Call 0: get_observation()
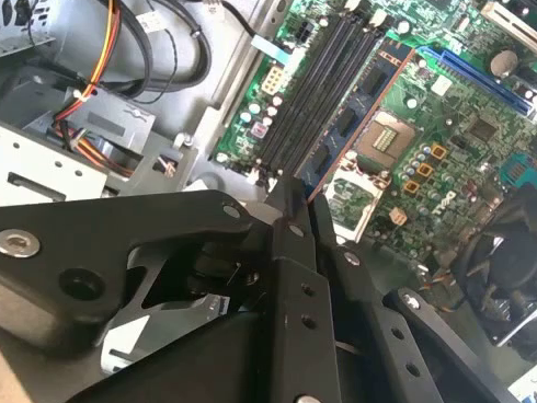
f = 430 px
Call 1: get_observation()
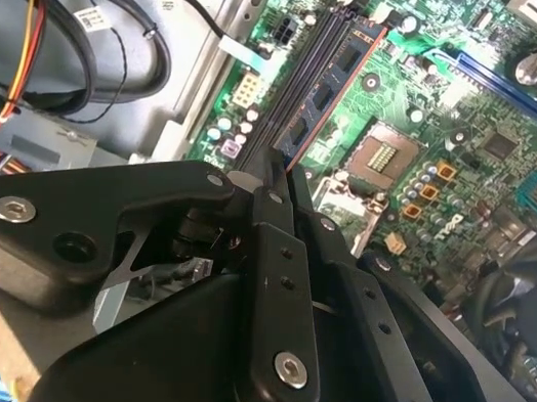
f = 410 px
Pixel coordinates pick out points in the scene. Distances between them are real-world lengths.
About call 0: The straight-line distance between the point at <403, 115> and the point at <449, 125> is 40 mm.
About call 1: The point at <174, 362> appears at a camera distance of 64 mm.
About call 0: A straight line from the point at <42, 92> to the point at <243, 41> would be 150 mm long.
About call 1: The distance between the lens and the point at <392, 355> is 75 mm.
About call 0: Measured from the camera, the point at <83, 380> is 65 mm away.
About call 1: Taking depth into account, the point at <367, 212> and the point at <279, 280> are 228 mm apart.
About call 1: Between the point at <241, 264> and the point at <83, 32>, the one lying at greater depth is the point at <83, 32>.
